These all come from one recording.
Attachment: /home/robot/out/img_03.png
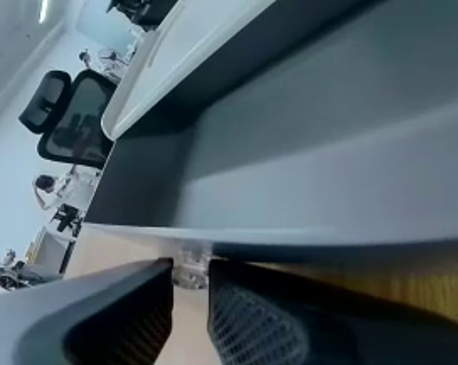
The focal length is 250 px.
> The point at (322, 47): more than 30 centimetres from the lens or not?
no
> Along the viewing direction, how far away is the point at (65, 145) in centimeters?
102.8
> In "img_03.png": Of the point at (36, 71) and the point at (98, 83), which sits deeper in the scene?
point at (36, 71)
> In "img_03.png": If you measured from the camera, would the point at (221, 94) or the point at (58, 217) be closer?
point at (221, 94)
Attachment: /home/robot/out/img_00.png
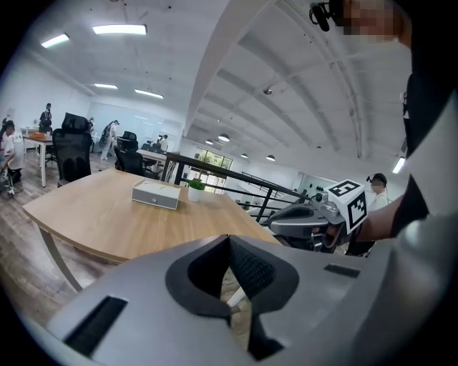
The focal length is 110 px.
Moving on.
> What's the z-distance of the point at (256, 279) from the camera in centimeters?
6.0
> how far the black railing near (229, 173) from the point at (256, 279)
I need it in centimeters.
125.0
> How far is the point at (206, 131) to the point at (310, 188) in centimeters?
728.4
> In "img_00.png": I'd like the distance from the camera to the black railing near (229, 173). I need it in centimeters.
129.7
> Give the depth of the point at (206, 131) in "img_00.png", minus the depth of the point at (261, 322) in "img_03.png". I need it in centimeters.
586.0
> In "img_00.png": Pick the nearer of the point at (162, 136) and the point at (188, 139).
point at (162, 136)
